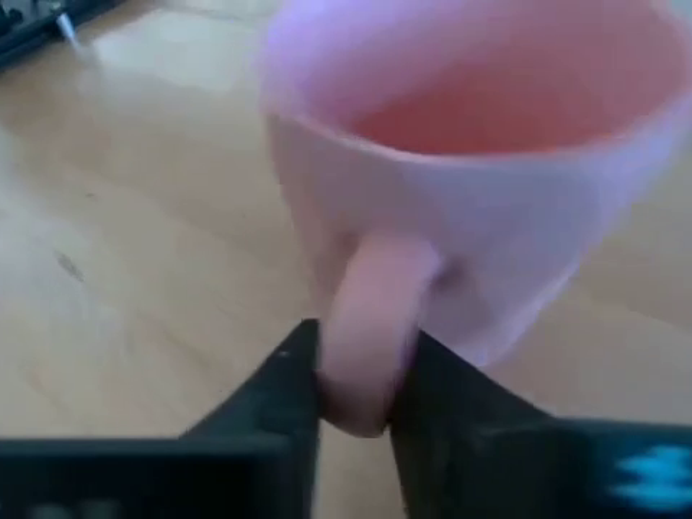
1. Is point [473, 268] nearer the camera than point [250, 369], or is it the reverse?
point [473, 268]
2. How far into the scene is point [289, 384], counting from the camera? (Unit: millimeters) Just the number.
70
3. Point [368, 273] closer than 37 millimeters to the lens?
No
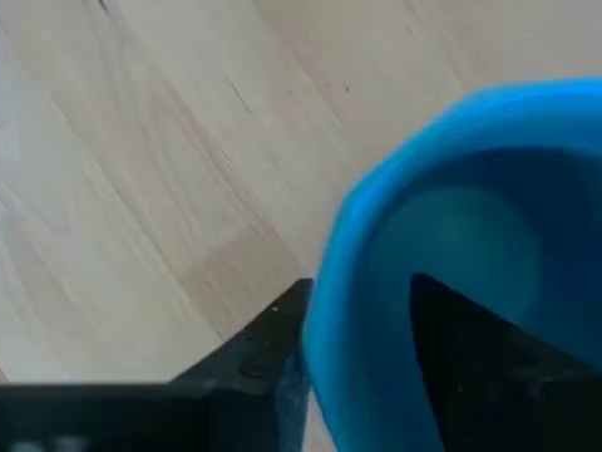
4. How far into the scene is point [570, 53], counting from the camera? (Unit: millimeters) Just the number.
146
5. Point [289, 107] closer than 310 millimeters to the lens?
Yes
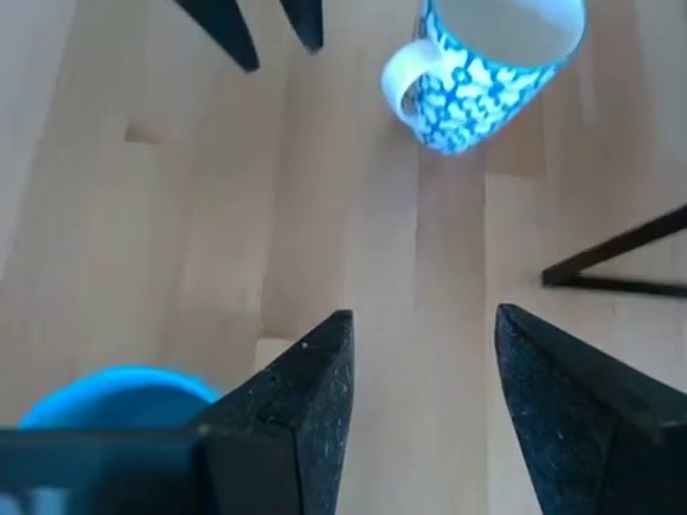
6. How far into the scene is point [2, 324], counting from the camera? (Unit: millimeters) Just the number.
260
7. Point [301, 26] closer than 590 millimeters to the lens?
Yes
